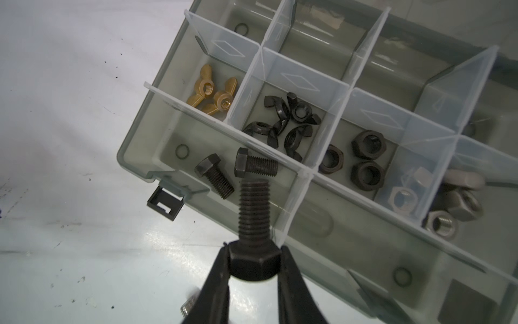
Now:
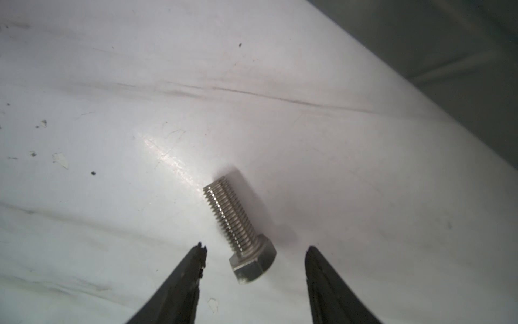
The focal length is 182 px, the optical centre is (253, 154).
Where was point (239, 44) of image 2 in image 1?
[194, 222]
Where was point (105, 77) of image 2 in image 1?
[123, 246]
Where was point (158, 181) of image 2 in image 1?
[154, 305]
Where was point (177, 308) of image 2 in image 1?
on the gripper
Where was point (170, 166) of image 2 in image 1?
[161, 293]
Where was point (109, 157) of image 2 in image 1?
[123, 294]
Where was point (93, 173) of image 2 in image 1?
[112, 307]
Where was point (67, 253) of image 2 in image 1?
out of view
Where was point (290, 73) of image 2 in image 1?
[220, 232]
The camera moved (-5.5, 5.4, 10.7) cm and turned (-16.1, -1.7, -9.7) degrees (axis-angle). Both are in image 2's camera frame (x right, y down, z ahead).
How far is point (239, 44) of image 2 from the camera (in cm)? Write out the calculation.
Same point in image 1: (194, 222)
Lens distortion: small, but non-square pixels can throw off triangulation
Estimated depth ≈ 9.5 cm
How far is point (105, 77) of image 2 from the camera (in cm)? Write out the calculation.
Same point in image 1: (123, 246)
Lens distortion: small, but non-square pixels can throw off triangulation
Estimated depth ≈ 10.8 cm
